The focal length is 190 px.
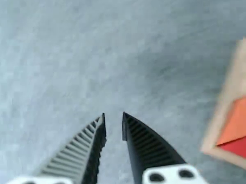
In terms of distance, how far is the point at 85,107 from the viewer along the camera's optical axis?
0.632ft

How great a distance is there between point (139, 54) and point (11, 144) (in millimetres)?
174

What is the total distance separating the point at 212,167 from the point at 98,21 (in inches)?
7.27

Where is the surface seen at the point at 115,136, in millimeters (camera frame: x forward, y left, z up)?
(192, 8, -46)

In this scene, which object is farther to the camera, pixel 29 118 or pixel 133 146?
pixel 29 118

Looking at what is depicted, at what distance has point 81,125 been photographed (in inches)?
7.68

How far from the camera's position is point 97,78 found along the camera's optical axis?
188 mm

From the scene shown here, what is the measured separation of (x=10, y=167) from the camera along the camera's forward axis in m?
0.213

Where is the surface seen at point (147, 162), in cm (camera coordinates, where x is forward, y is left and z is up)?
(8.4, -1.1, -3.2)

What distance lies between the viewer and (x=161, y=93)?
0.184 meters

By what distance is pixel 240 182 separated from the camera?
18.9 cm

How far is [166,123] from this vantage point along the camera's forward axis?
0.187m

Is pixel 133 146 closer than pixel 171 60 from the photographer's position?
Yes

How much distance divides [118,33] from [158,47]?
42 mm

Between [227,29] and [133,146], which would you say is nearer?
[133,146]

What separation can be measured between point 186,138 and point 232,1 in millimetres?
132

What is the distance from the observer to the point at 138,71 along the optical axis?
0.602 ft

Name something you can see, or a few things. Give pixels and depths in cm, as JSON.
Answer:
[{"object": "tray", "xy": [235, 75], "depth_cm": 17.3}]
